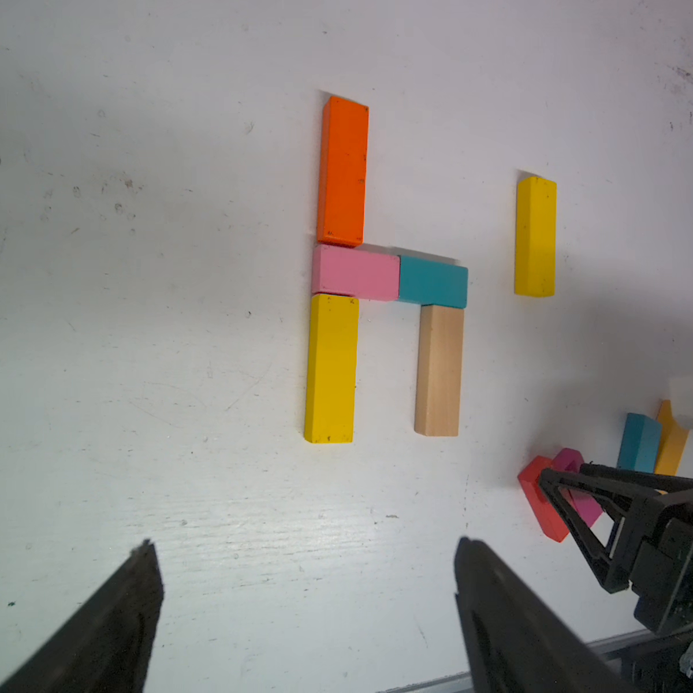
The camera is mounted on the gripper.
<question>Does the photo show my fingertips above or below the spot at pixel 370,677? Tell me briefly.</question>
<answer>In the photo, the fingertips are above the spot at pixel 370,677.</answer>
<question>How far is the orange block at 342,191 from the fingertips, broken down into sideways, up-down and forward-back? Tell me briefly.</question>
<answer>Estimate: 1.7 cm right, 5.6 cm up and 20.6 cm forward.</answer>
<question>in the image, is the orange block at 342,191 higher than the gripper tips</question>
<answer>Yes.</answer>
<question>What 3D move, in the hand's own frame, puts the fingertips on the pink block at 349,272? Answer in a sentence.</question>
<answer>The fingertips need to go 2.2 cm right, 1.1 cm up and 18.2 cm forward.</answer>
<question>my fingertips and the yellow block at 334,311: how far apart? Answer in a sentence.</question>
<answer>That's about 16.9 cm.</answer>
